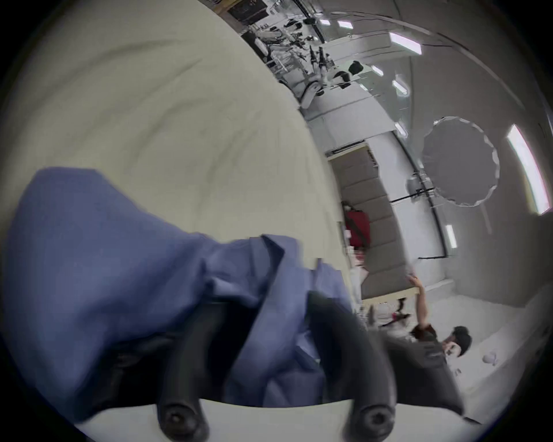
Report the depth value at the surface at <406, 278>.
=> 0.746 m
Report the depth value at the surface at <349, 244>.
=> 0.870 m
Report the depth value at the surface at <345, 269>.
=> 0.611 m
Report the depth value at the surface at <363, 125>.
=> 2.352 m
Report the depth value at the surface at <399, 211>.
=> 5.577 m
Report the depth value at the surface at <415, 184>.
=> 5.125 m
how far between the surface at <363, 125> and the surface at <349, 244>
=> 2.648 m
